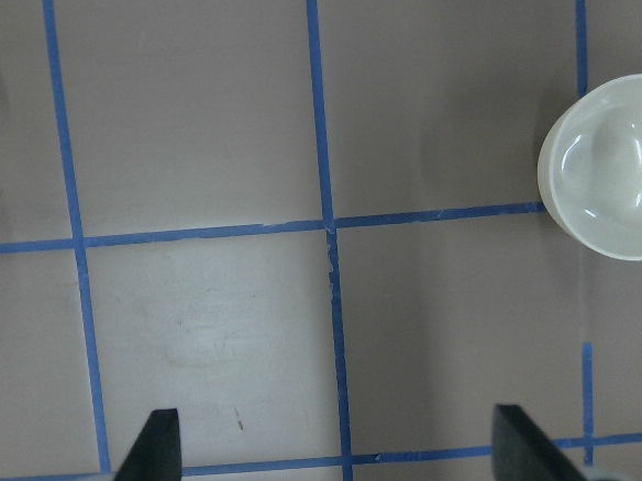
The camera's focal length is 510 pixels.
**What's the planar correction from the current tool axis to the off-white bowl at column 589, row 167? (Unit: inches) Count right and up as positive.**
(+10.2, +3.3)

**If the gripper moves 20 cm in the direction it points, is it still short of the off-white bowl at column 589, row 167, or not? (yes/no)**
Yes

